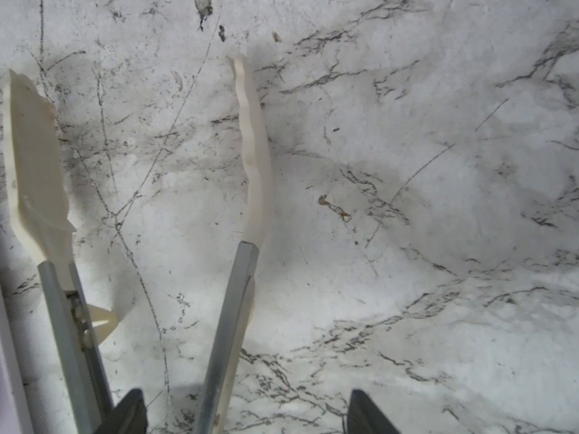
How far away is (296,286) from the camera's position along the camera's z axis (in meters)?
0.168

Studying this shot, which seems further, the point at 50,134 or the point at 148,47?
the point at 148,47

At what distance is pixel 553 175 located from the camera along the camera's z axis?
18.2 centimetres

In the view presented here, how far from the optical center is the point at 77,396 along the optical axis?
0.119m

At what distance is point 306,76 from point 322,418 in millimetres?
165

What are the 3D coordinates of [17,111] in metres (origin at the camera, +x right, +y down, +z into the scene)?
(-0.125, -0.046, 0.137)

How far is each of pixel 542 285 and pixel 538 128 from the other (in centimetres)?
7.4

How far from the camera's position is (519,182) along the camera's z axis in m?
0.180

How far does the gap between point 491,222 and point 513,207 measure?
1.3cm

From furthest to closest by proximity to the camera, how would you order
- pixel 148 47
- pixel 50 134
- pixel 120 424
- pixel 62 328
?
pixel 148 47 > pixel 50 134 > pixel 62 328 > pixel 120 424

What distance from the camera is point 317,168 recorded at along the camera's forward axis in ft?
0.577

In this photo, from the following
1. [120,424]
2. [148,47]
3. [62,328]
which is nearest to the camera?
[120,424]

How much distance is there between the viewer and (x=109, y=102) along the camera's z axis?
17.4cm

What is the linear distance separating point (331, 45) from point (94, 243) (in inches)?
6.41

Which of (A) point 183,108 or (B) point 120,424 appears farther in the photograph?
(A) point 183,108

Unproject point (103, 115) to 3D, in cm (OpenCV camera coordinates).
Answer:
(-10.4, -5.3, 17.3)

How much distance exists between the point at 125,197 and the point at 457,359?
0.185 m

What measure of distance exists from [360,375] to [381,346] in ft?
0.056

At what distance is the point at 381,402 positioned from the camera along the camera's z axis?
0.164 meters

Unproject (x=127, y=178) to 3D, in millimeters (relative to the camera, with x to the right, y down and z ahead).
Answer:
(-89, -20, 170)

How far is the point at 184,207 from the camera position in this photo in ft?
0.556

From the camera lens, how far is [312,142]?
177mm
